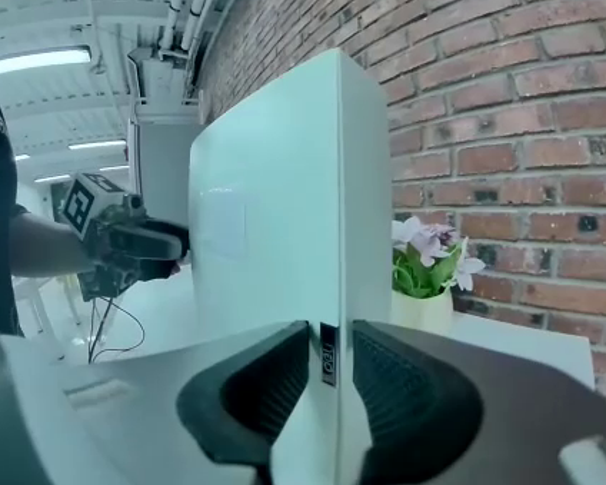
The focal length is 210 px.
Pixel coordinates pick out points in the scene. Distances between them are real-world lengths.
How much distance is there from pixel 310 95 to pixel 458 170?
1.187ft

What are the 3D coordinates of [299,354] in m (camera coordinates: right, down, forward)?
(-0.003, 0.058, 0.108)

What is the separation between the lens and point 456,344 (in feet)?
0.223

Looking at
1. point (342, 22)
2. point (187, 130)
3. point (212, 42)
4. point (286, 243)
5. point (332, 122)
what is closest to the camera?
point (332, 122)

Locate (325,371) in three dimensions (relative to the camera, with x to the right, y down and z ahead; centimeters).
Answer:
(1.1, 7.2, 11.4)

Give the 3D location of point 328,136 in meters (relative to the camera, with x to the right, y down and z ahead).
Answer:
(0.012, -0.053, 0.100)

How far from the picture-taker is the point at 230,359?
0.240ft

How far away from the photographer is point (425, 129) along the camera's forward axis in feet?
1.154

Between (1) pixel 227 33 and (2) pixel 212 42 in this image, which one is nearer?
(1) pixel 227 33

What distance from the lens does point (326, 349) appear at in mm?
112

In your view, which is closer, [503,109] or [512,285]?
[503,109]

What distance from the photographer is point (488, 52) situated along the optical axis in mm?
203

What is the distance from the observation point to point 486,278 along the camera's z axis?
1.055 ft

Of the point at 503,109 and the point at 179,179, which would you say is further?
the point at 179,179

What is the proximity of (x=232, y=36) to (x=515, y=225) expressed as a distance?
1.830 meters

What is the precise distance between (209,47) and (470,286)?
8.817ft

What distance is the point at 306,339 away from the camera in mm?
115

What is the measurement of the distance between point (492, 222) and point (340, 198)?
36.6 cm

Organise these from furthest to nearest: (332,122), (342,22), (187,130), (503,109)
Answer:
(187,130) → (342,22) → (503,109) → (332,122)

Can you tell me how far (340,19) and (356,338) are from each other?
755 millimetres

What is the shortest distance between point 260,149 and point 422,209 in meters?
0.394

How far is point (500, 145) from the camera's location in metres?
0.248

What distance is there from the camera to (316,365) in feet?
0.380
